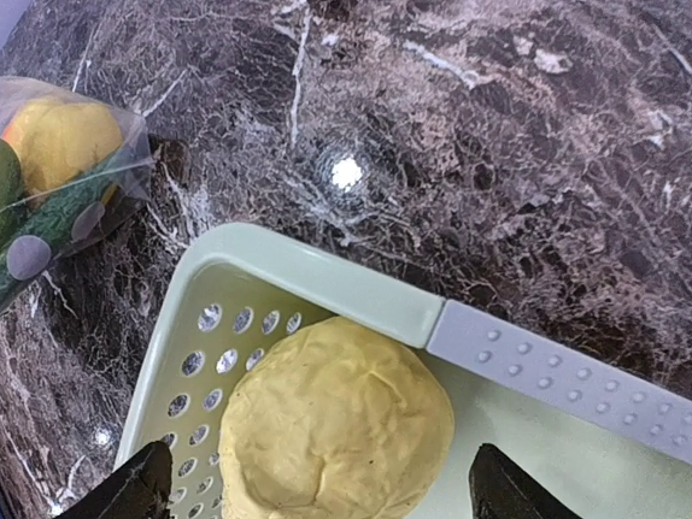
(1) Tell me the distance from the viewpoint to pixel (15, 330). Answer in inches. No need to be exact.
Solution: approximately 11 inches
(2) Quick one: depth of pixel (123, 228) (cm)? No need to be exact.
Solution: approximately 23 centimeters
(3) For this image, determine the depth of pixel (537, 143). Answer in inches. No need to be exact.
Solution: approximately 6 inches
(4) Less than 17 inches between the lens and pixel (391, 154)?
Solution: yes
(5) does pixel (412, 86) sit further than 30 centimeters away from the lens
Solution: no
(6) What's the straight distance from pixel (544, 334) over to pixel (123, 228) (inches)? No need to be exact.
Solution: approximately 9 inches
